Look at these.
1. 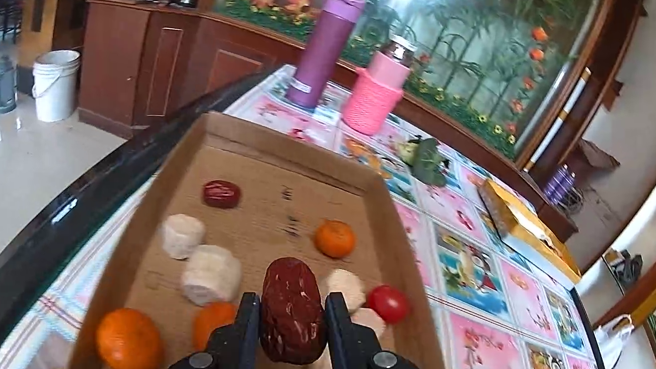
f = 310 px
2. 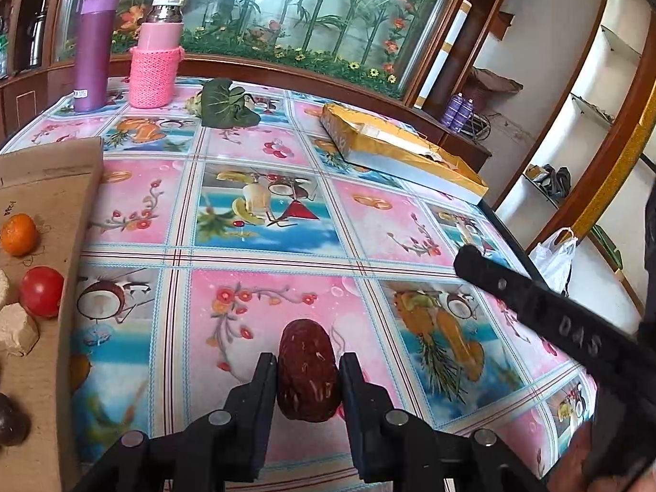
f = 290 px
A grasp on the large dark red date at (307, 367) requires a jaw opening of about 2.3cm.
